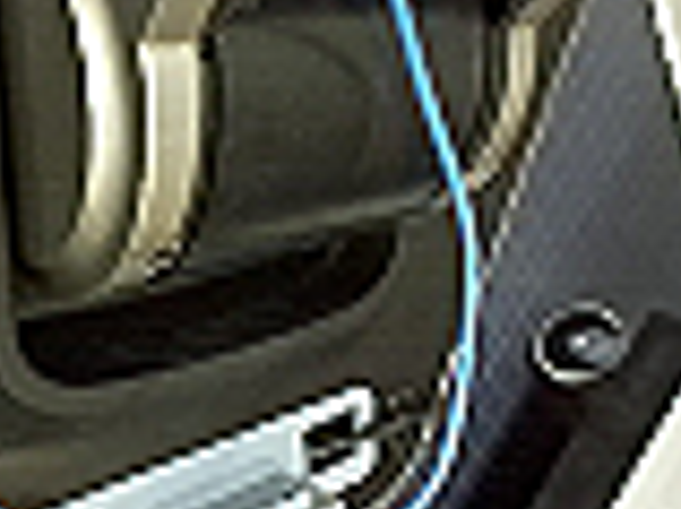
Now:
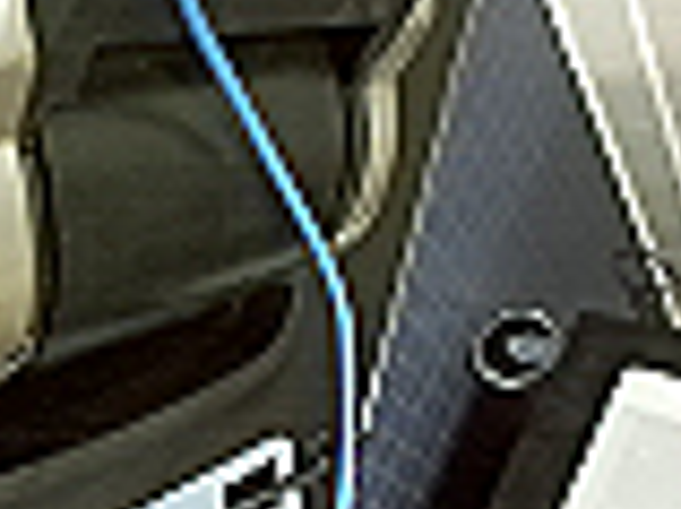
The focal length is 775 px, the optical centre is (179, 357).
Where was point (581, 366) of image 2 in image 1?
[647, 368]
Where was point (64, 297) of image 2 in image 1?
[213, 206]
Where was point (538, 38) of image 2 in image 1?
[637, 29]
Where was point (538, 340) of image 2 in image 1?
[603, 339]
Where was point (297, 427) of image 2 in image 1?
[380, 380]
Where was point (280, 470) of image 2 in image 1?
[358, 420]
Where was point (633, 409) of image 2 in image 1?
out of view
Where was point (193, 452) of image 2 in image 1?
[280, 392]
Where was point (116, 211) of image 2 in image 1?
[274, 123]
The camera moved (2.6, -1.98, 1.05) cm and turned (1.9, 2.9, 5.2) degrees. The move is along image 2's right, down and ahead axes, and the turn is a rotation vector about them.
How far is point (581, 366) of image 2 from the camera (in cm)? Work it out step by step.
In image 1: (647, 368)
Lens distortion: small
Without the rotation = (647, 368) rotated by (-1.9, -2.9, -5.2) degrees = (595, 353)
Disparity in x = 595 − 581 = 14 px
Pixels from centre = 595 − 179 = 416 px
Depth = (focal length × move right − pixels from centre × move ahead) / disparity = (775 × 2.6 − 416 × 1.05) / 14 = (2015 − 436.8) / 14 = 1578.2 / 14 = 112.7 cm
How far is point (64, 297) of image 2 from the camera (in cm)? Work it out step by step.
In image 1: (213, 206)
Lens distortion: small
Without the rotation = (213, 206) rotated by (-1.9, -2.9, -5.2) degrees = (161, 232)
Disparity in x = 161 − 64 = 97 px
Pixels from centre = 161 − 179 = -18 px
Depth = (focal length × move right − pixels from centre × move ahead) / disparity = (775 × 2.6 − (-18) × 1.05) / 97 = (2015 − (-18.9)) / 97 = 2033.9 / 97 = 21.0 cm
